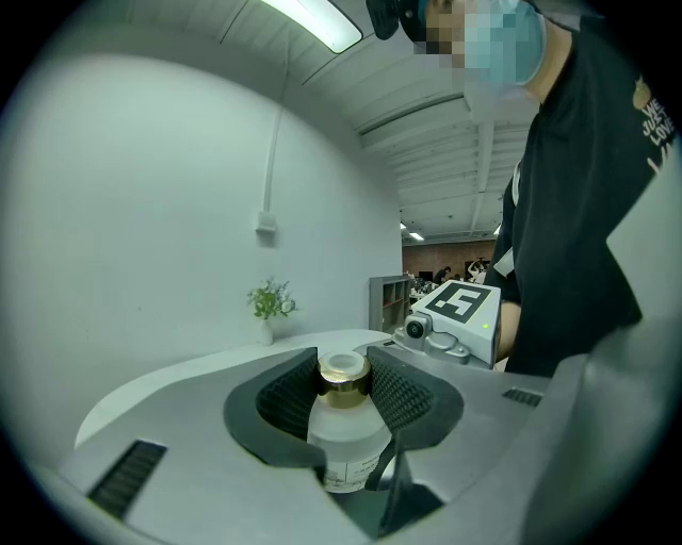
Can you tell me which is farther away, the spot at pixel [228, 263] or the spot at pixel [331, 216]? The spot at pixel [331, 216], by depth.
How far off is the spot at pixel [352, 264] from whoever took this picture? About 1.4 m from the camera.
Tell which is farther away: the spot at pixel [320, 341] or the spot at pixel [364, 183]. The spot at pixel [364, 183] lies farther out.
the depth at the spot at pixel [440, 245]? 5.3 m or so.
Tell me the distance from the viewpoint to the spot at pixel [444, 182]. 2.3 m.
